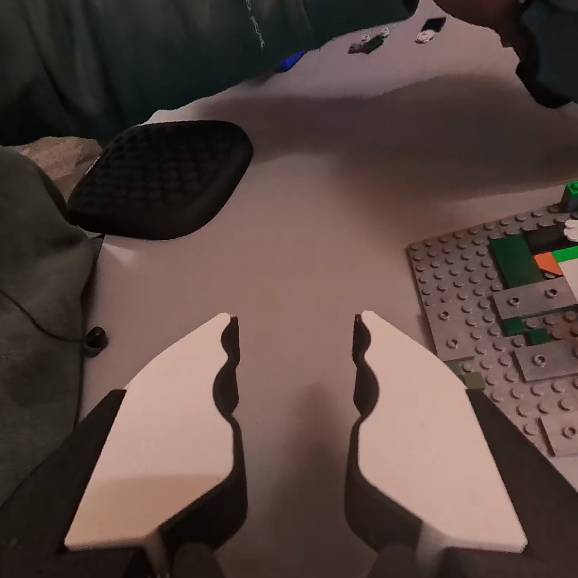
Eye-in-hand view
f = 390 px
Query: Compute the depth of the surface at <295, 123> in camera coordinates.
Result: 0.360 metres
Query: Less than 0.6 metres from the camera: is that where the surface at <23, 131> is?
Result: yep
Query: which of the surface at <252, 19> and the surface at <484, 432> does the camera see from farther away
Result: the surface at <252, 19>
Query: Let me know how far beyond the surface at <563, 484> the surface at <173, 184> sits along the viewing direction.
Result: 0.269 metres
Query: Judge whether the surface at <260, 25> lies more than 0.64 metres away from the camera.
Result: nope
